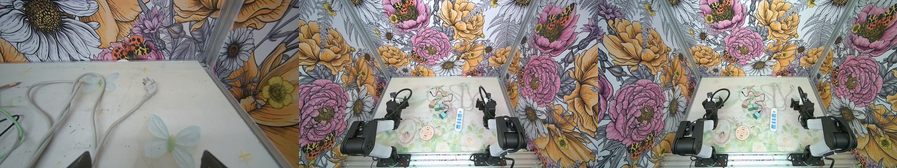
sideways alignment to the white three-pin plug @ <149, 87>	right: 12 mm
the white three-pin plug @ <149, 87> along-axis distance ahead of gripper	200 mm
